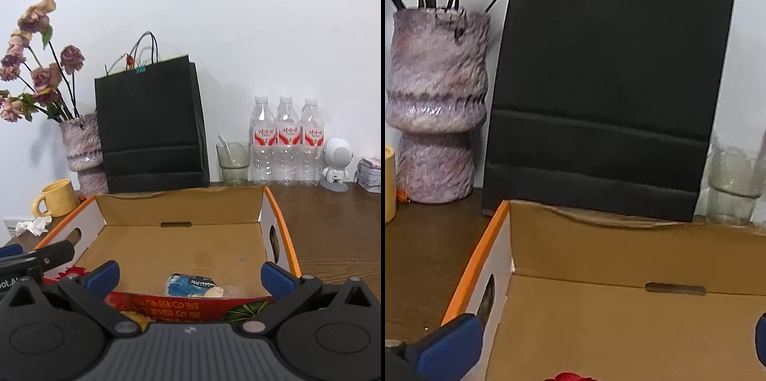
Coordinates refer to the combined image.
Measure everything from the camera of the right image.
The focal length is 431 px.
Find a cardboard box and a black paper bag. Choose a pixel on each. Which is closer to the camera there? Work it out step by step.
Cardboard box: pixel (668, 246), depth ≈ 38.4 cm
Black paper bag: pixel (605, 85), depth ≈ 46.3 cm
Compare the depths: 38.4 < 46.3
Closer to the camera: cardboard box
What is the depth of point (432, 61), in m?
0.432
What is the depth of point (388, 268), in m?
0.352
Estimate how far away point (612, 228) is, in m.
0.374
